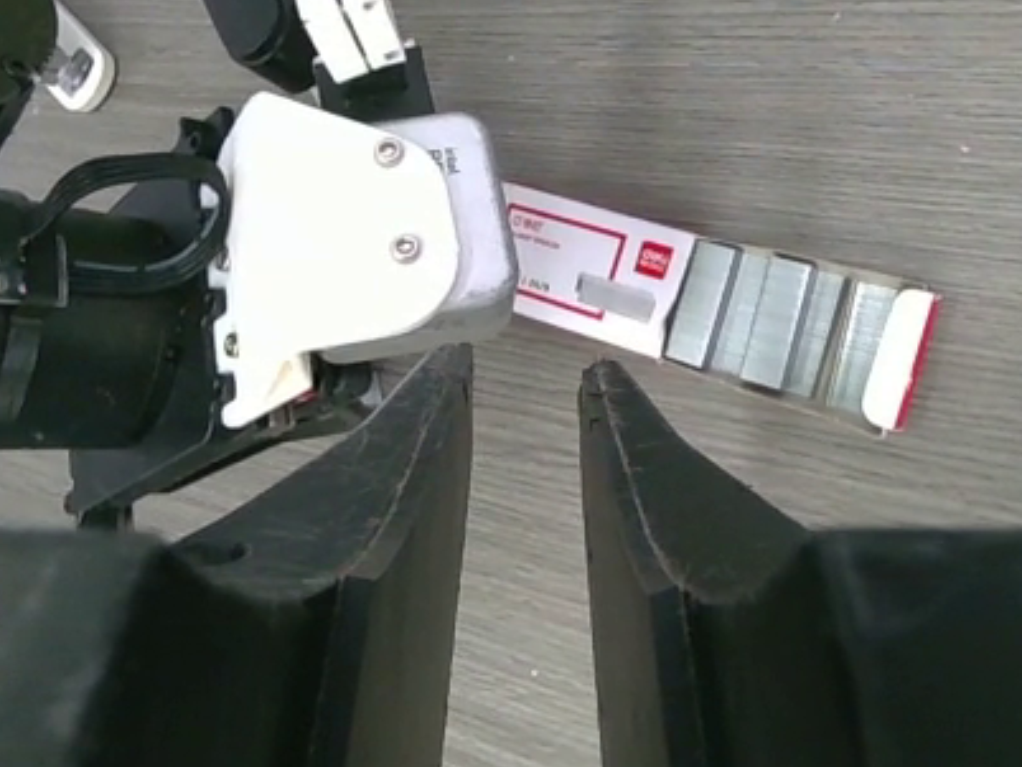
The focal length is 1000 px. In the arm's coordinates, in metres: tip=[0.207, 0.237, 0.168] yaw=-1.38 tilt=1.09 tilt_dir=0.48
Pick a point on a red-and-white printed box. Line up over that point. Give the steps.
Red-and-white printed box: at (601, 273)
Spot straight below the gripper: (778, 391)
Gap right in the picture ≈ -0.051 m
Gap up in the picture ≈ 0.035 m
Picture right, in the arm's axes = (cos(yaw), sin(yaw)) = (cos(-1.38), sin(-1.38)) = (0.190, -0.982)
Picture up, in the arm's axes = (-sin(yaw), cos(yaw)) = (0.982, 0.190)
Move = gap right · picture right + gap up · picture up = -0.051 · (0.190, -0.982) + 0.035 · (0.982, 0.190) = (0.025, 0.057) m
New position = tip + move = (0.207, 0.237) + (0.025, 0.057) = (0.232, 0.294) m
Length of the move = √(0.025² + 0.057²) = 0.062 m
Lined up before the move (within 0.02 m)? 0.062 ≥ 0.02, so no
